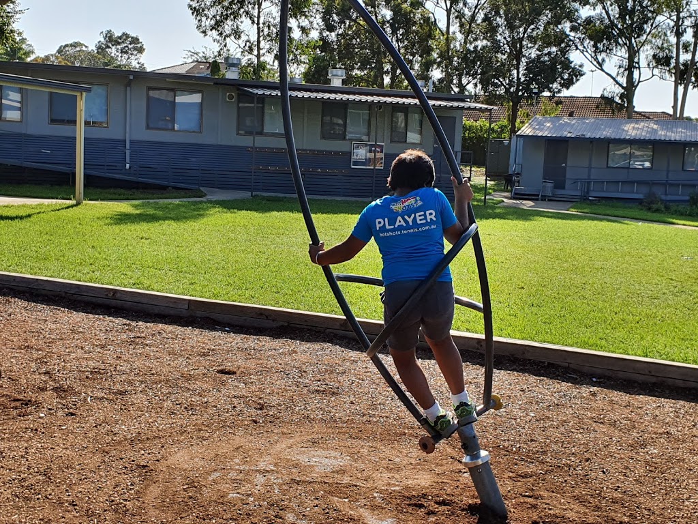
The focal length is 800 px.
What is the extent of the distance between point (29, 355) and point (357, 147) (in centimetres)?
2179

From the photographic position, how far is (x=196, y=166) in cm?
2647

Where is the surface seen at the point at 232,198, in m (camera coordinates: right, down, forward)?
(-3.29, -1.81, 22.73)

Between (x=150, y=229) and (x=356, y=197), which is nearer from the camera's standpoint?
(x=150, y=229)

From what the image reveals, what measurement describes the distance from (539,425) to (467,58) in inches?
1724

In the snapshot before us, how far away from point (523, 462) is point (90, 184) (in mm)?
23069

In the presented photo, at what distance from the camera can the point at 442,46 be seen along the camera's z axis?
46938mm

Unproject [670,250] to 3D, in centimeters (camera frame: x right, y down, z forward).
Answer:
(603, -21, 1505)

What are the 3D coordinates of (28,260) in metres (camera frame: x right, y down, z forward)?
(-4.01, -0.01, 10.04)

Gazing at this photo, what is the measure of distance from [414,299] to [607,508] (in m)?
1.47

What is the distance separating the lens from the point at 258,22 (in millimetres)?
39625

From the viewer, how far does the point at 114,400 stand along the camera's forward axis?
522 cm

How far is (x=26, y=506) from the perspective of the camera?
366 cm

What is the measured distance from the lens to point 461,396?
389 cm

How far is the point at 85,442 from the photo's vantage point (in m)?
4.46

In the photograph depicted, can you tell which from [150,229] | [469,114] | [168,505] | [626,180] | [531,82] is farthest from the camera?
[469,114]

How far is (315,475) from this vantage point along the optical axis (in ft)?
13.5

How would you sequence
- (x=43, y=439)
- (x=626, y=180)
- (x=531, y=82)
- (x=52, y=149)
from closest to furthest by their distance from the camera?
(x=43, y=439) < (x=52, y=149) < (x=626, y=180) < (x=531, y=82)

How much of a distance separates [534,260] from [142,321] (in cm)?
716

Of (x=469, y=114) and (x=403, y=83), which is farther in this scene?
(x=469, y=114)

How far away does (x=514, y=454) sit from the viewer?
180 inches

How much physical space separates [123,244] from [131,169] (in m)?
14.4

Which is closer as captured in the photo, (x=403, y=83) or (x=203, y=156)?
(x=203, y=156)
